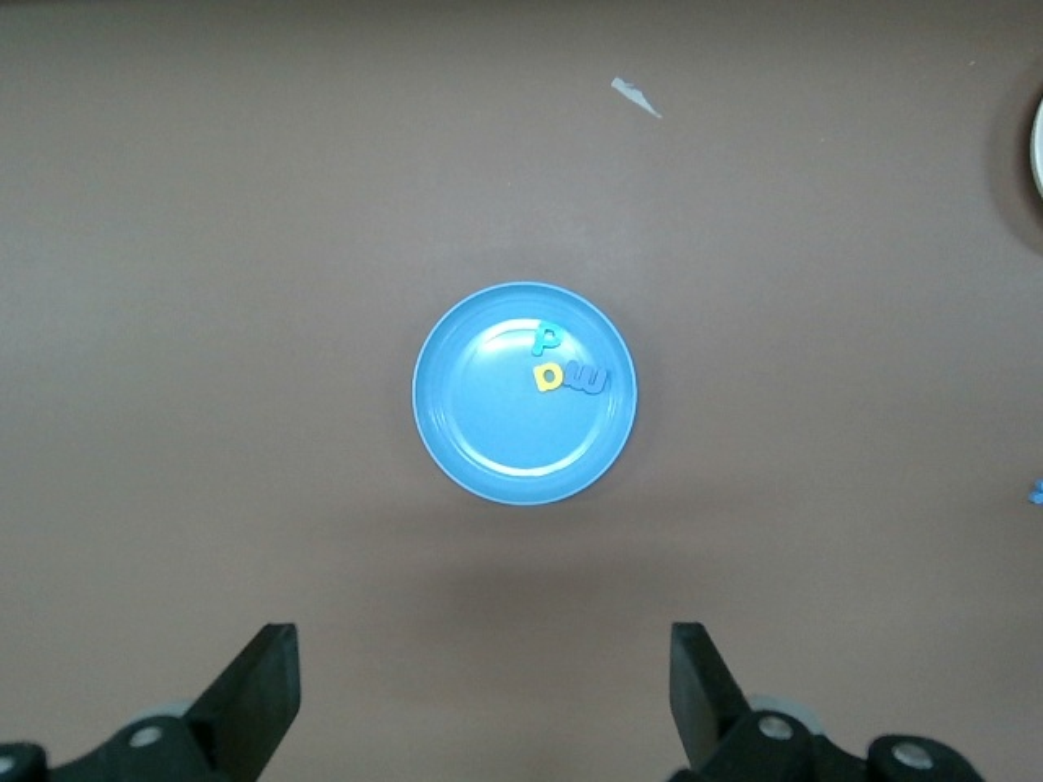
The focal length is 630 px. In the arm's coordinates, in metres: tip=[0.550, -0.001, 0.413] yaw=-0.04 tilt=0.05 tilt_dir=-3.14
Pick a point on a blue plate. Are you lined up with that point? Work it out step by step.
Blue plate: at (523, 382)
Where the gripper would land: (537, 425)
Offset right in the image ≈ -0.012 m
Offset up in the image ≈ 0.040 m
Image right, in the arm's axes = (cos(yaw), sin(yaw)) = (cos(-0.04), sin(-0.04)) = (0.999, -0.040)
Image up, in the arm's axes = (-sin(yaw), cos(yaw)) = (0.040, 0.999)
Move = offset right · image right + offset up · image up = -0.012 · (0.999, -0.040) + 0.040 · (0.040, 0.999) = (-0.010, 0.040) m
Goal = tip + move = (0.550, -0.001) + (-0.010, 0.040) = (0.540, 0.039) m
Distance to move = √((-0.010)² + 0.040²) = 0.041 m
Lined up (within 0.02 m)? 0.041 ≥ 0.02, so no
